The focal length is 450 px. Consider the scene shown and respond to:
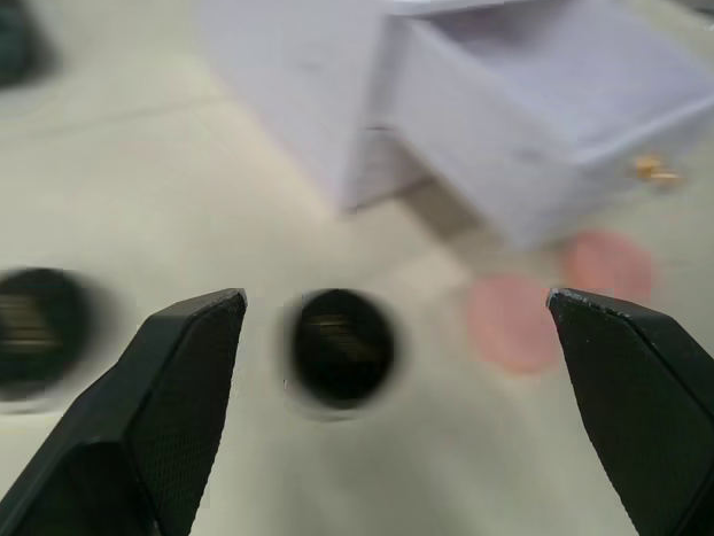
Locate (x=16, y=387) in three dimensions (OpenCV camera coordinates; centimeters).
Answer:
(-11.6, 4.1, 15.2)

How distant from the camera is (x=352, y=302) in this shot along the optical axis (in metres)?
0.196

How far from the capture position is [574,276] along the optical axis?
0.867 feet

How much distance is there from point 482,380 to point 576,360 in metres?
0.127

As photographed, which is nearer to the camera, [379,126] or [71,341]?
[71,341]

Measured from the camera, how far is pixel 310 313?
18.7cm

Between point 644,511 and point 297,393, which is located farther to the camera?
point 297,393

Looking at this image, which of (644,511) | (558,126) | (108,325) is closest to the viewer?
(644,511)

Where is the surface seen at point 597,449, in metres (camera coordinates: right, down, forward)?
(0.044, 0.033, 0.082)

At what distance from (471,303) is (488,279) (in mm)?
24

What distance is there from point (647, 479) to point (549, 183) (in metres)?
0.112

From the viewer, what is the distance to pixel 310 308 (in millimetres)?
189

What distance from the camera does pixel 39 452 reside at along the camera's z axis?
55 millimetres

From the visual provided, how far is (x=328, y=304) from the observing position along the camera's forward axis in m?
0.192

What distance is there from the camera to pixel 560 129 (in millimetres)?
152

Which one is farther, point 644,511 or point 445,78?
point 445,78

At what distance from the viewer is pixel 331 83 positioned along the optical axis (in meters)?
0.210

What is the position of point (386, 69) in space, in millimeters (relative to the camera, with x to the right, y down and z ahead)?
(12, -83, 187)

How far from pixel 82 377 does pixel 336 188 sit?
0.148m

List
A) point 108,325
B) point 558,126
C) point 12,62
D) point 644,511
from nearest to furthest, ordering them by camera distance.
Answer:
point 644,511 < point 558,126 < point 108,325 < point 12,62

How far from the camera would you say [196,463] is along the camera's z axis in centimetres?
7.2

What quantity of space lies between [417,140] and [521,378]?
12.2 cm

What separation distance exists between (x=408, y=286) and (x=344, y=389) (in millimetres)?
83
